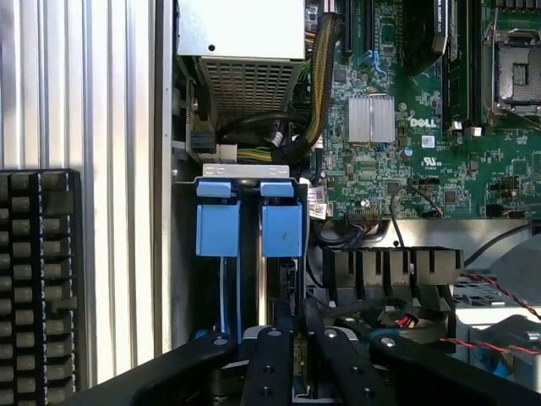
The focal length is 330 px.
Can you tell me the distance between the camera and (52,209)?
0.293m

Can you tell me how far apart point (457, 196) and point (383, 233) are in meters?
0.081

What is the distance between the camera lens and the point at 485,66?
324 mm

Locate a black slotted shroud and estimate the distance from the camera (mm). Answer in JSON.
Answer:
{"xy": [392, 266], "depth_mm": 242}

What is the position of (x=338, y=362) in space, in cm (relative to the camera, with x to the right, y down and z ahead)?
(1.9, 4.3, 9.0)

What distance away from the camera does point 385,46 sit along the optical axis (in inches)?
12.61

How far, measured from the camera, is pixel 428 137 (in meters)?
0.323

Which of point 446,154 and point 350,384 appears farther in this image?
point 446,154

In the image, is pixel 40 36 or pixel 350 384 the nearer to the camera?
pixel 350 384

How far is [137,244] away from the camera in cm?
32.7

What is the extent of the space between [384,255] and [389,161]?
4.45 inches

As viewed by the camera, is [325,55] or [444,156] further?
[444,156]

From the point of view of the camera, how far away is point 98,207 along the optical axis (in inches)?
12.74

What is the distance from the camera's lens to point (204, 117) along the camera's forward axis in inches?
8.10

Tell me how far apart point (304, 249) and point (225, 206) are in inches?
1.89

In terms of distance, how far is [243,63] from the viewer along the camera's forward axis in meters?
0.167

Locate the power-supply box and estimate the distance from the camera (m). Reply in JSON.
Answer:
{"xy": [242, 34], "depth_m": 0.162}

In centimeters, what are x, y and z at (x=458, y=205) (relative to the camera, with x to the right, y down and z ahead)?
(18.6, -0.2, 32.6)

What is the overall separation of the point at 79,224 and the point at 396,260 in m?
0.282

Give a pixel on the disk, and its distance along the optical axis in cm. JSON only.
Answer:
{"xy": [281, 229], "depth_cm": 17.4}
